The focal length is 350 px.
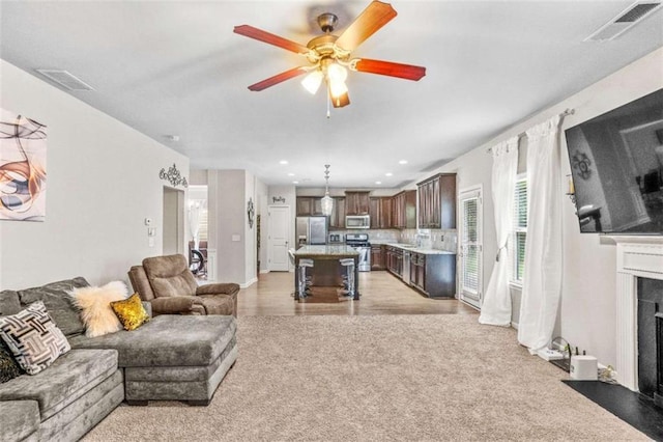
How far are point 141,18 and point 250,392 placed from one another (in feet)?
9.25

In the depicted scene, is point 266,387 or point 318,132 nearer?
point 266,387

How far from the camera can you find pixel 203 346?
8.93 ft

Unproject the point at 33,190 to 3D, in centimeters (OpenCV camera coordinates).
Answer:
(-253, -26, 298)

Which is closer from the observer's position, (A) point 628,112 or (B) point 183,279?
(A) point 628,112

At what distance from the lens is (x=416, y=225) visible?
30.6ft

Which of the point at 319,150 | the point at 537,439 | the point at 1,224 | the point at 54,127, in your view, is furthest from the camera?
the point at 319,150

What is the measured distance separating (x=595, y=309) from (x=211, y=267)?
6924mm

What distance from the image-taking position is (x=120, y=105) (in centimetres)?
377

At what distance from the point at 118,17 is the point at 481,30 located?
2306 millimetres

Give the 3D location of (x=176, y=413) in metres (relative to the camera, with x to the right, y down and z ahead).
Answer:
(-1.14, 1.42, 2.59)

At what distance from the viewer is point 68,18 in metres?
2.20

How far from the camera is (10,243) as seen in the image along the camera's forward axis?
2814 millimetres

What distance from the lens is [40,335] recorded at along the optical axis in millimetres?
2348

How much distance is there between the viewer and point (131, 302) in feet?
10.6

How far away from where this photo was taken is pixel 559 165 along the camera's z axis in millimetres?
3729

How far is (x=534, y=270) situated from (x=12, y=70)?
525 cm

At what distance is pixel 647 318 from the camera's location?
2766mm

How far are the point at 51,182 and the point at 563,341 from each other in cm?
533

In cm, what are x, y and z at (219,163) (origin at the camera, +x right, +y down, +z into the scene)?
(-230, -117, 718)

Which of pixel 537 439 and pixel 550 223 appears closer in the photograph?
pixel 537 439

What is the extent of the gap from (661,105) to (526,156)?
79.9 inches

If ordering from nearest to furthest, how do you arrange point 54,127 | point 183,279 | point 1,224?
point 1,224, point 54,127, point 183,279
